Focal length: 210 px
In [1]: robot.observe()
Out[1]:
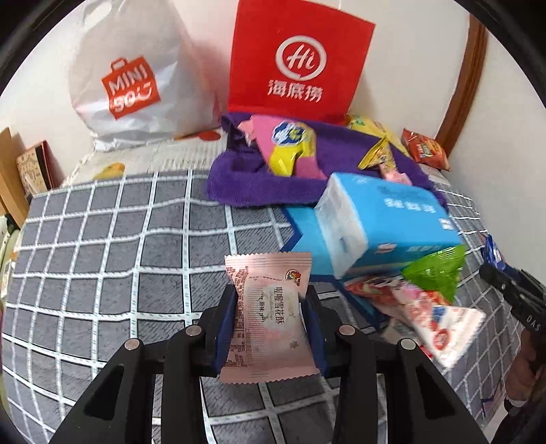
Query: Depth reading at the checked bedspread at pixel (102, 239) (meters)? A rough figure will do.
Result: 0.16m or so.
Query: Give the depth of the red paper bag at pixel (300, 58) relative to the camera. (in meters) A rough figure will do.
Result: About 0.25m.
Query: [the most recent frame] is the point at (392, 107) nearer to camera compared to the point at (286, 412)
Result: No.
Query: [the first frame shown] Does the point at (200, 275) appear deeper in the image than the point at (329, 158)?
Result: No.
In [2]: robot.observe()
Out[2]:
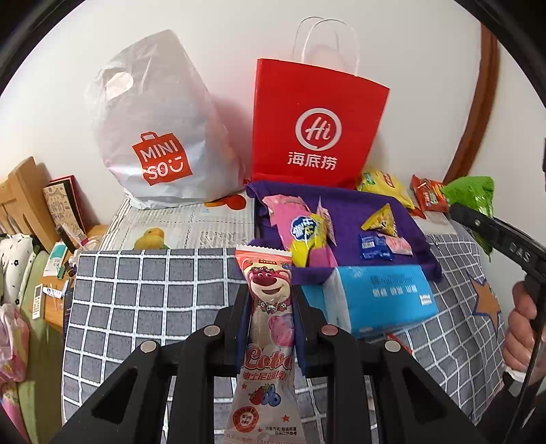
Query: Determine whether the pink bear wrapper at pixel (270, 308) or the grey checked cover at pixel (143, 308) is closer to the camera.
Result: The pink bear wrapper, by the look of it.
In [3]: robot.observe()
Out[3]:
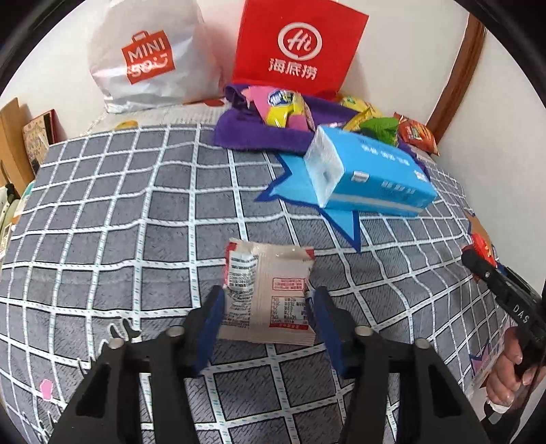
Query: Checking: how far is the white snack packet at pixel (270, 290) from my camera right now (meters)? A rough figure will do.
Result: It's 0.13m away.
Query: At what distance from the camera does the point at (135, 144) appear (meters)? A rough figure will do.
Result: It's about 0.21m away.
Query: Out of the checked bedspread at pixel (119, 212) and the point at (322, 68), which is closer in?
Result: The checked bedspread at pixel (119, 212) is the nearer one.
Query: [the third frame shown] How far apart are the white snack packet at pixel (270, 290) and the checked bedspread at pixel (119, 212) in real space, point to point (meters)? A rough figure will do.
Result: Somewhere around 0.15m.
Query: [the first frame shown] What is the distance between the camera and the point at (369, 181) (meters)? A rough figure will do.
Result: Somewhere near 0.18m.
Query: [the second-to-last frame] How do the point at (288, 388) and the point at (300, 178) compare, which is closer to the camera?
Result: the point at (288, 388)
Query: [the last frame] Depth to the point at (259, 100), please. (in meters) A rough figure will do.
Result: Somewhere near 0.24m.
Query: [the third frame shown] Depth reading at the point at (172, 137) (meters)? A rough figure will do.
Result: About 0.23m from the camera.
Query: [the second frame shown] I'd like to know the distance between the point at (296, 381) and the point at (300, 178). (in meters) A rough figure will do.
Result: About 0.35m, straight-line.
